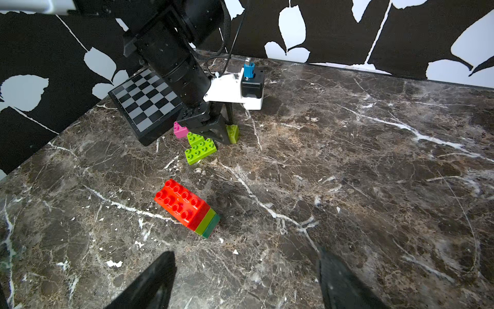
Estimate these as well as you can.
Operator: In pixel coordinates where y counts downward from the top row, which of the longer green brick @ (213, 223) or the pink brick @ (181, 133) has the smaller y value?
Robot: the pink brick
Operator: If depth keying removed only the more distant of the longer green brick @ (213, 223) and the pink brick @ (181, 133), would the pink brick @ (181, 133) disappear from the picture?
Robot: yes
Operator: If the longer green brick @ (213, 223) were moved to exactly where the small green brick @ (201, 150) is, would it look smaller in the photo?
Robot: yes
